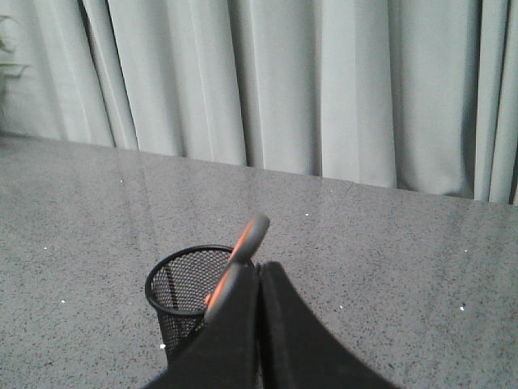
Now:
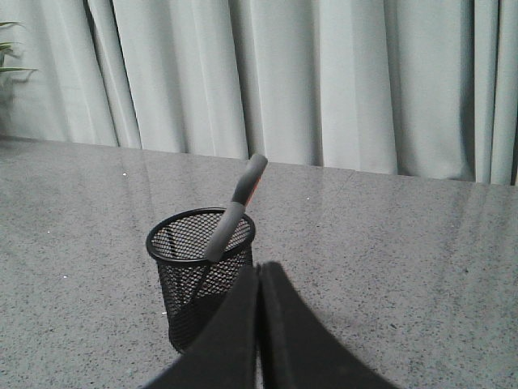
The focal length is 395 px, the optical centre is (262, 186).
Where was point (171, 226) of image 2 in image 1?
[170, 265]
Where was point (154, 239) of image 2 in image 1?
[153, 281]
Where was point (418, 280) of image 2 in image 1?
[416, 314]
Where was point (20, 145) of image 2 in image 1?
[14, 143]
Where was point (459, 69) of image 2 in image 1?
[462, 85]
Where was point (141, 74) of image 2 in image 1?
[137, 76]
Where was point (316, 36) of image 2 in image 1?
[317, 45]
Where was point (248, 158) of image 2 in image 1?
[246, 165]
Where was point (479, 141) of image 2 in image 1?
[479, 158]
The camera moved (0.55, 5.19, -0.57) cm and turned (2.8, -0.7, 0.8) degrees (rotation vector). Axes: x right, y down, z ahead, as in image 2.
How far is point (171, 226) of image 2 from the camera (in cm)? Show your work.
Match in image 1: (170, 265)
Lens distortion: small
Corrected for the turn = (170, 265) rotated by (-2.8, 0.7, -0.8) degrees = (175, 286)
Disparity in y = 286 − 226 = 60 px
Pixels from centre = 286 − 186 = 100 px
Depth = (focal length × move down − pixels from centre × move ahead) ÷ disparity = (395 × 5.19 − 100 × (-0.57)) ÷ 60 = (2050.05 − (-57)) ÷ 60 = 2107.05 ÷ 60 = 35.1 cm
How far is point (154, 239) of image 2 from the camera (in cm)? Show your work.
Match in image 1: (153, 281)
Lens distortion: small
Corrected for the turn = (153, 281) rotated by (-2.8, 0.7, -0.8) degrees = (158, 303)
Disparity in y = 303 − 239 = 64 px
Pixels from centre = 303 − 186 = 117 px
Depth = (focal length × move down − pixels from centre × move ahead) ÷ disparity = (395 × 5.19 − 117 × (-0.57)) ÷ 64 = (2050.05 − (-66.69)) ÷ 64 = 2116.74 ÷ 64 = 33.1 cm
